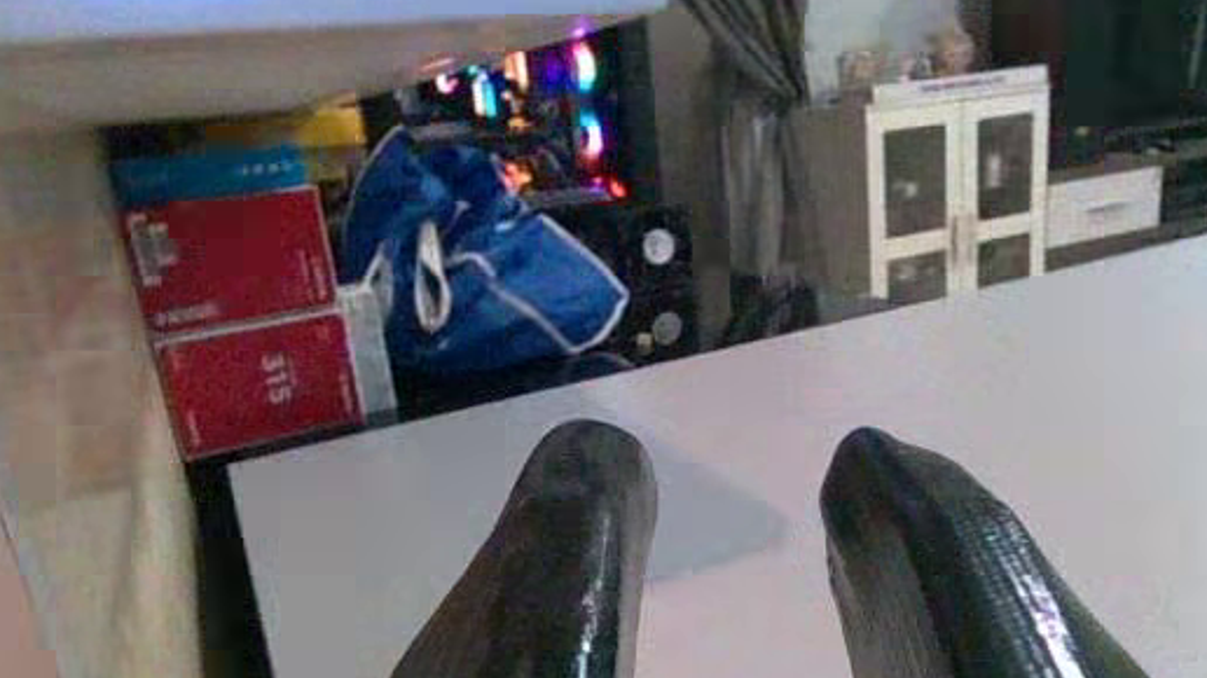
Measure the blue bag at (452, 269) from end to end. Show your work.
Real span ≈ 24.2 cm
Edges: (358, 180), (545, 356)
Apparent span = √((545 - 358)² + (356 - 180)²) = 257 px
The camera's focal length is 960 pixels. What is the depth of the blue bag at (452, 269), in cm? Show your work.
Depth = focal length · real span / apparent span = 960 · 24.2 / 257 = 90.4 cm
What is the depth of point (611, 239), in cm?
116.9
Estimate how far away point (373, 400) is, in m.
0.84
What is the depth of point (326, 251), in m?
0.80
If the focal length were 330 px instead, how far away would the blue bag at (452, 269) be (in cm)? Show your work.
Depth = focal length · real span / apparent span = 330 · 24.2 / 257 = 31.1 cm
